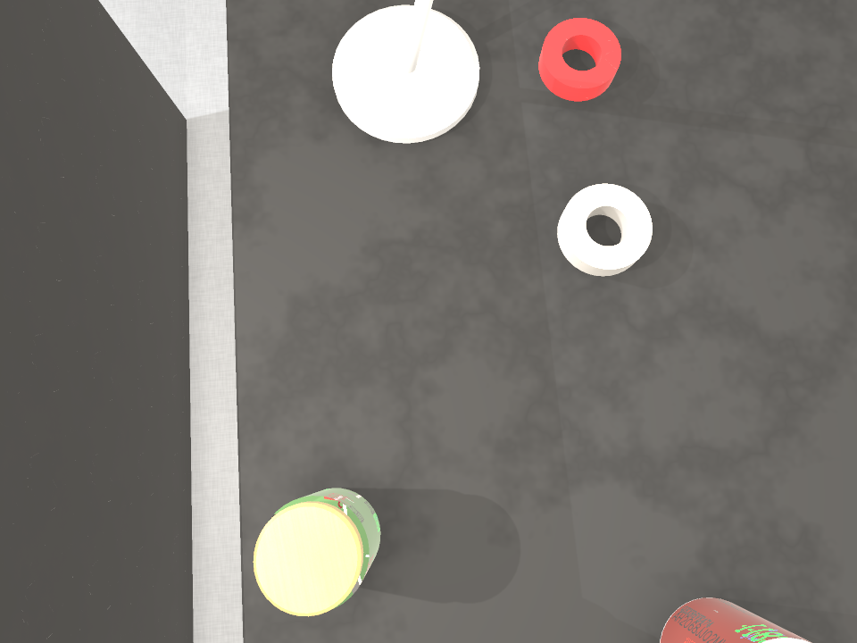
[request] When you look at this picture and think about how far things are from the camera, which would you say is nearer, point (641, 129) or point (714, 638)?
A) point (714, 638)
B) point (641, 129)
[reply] A) point (714, 638)
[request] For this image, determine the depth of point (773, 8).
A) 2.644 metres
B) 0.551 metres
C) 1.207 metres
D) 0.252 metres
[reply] B) 0.551 metres
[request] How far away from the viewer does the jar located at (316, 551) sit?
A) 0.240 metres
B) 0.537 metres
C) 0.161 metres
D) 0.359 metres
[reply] D) 0.359 metres
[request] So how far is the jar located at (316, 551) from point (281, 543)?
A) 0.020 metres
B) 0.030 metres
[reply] A) 0.020 metres
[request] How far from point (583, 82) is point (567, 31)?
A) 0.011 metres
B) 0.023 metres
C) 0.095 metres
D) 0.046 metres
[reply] D) 0.046 metres
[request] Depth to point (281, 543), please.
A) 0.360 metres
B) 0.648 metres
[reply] A) 0.360 metres
